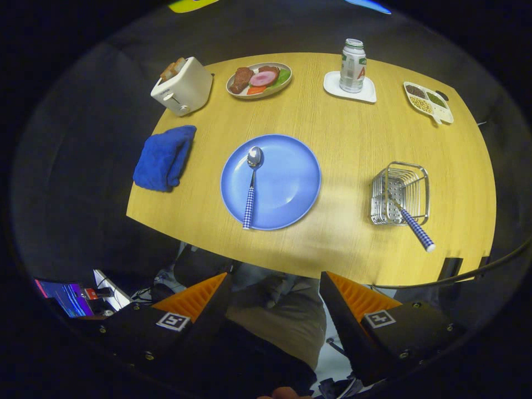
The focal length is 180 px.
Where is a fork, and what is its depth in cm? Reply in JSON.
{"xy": [413, 226], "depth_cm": 20.0}
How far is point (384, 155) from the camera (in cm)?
32.0
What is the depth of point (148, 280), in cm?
88.3
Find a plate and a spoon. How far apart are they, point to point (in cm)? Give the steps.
Plate: pixel (289, 183), depth ≈ 35.1 cm
Spoon: pixel (251, 185), depth ≈ 35.5 cm
Gap in the image plane ≈ 7.5 cm
Depth gap = 35.5 − 35.1 = 0.4 cm
Total distance = √(gap in the image plane² + depth gap²) = √(7.5² + 0.4²) = 7.5 cm
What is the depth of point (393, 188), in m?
0.306
